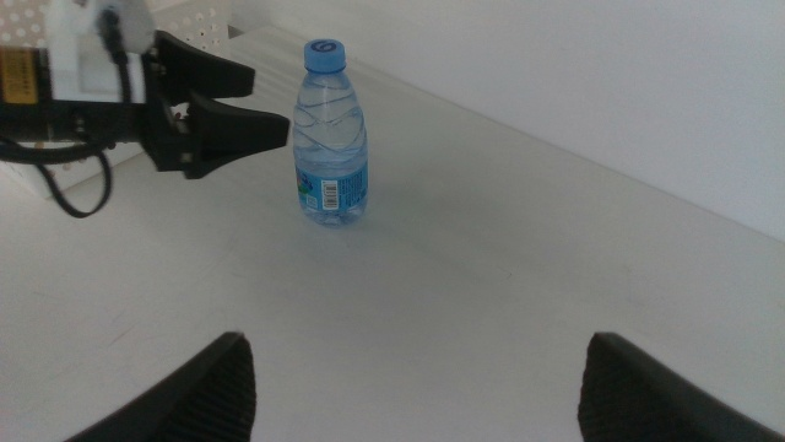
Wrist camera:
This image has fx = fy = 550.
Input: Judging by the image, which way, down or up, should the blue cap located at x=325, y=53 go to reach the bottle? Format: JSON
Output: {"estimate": "down"}
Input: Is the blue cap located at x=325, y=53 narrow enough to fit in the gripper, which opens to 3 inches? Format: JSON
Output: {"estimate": true}
